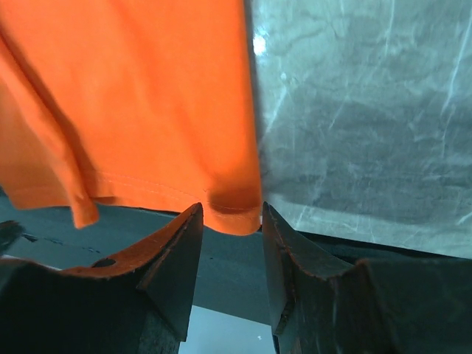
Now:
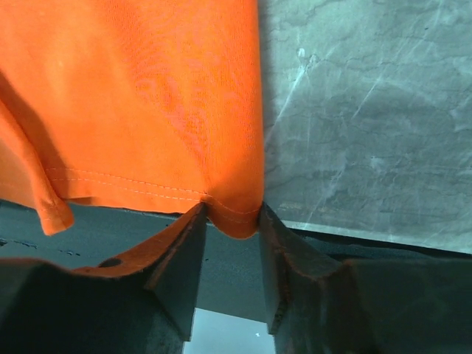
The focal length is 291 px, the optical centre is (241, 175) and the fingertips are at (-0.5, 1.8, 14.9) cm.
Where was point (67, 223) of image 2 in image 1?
[93, 218]
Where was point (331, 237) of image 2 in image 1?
[319, 237]
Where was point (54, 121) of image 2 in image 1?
[87, 131]
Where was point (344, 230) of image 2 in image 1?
[331, 231]
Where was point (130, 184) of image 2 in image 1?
[147, 185]
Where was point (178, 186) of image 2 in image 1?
[186, 188]
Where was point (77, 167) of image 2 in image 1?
[103, 170]
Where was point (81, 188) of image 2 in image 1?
[106, 188]
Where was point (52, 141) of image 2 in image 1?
[84, 148]
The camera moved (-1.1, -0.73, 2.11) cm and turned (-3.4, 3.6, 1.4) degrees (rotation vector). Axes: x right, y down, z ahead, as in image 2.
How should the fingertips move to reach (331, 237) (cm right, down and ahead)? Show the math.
In image 1: (319, 237)
Lens distortion: small
Without the rotation = (319, 237) rotated by (3.4, -3.6, -1.4) degrees = (300, 217)
Disparity in x = 300 - 331 = -31 px
Pixels from centre = 300 - 241 = 59 px
Depth = (focal length × move right - pixels from centre × move ahead) / disparity = (291 × (-1.1) - 59 × 2.11) / (-31) = (-320.1 - 124.49) / (-31) = -444.59 / (-31) = 14.3 cm
Right of the camera = (x - centre x) × depth / focal length = (331 - 241) × 14.3 / 291 = 4.4 cm
Down from the camera = (y - centre y) × depth / focal length = (237 - 175) × 14.3 / 291 = 3.0 cm
From the fingertips = (right, down, depth) - fingertips = (4.4, 3.0, 14.3) - (-0.5, 1.8, 14.9) = (4.9, 1.2, -0.6) cm
Would the fingertips close on that exact spot? maybe
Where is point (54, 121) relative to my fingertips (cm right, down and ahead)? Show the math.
In image 1: (87, 131)
Lens distortion: small
Without the rotation = (87, 131) rotated by (3.4, -3.6, -1.4) degrees = (60, 115)
Disparity in x = 60 - 54 = 6 px, too small to triangulate
Depth ≈ 14.0 cm
Right of the camera = (x - centre x) × depth / focal length = (54 - 241) × 14.0 / 291 = -9.0 cm
Down from the camera = (y - centre y) × depth / focal length = (121 - 175) × 14.0 / 291 = -2.6 cm
From the fingertips = (right, down, depth) - fingertips = (-9.0, -2.6, 14.0) - (-0.5, 1.8, 14.9) = (-8.5, -4.4, -0.9) cm
Would the fingertips close on that exact spot? no
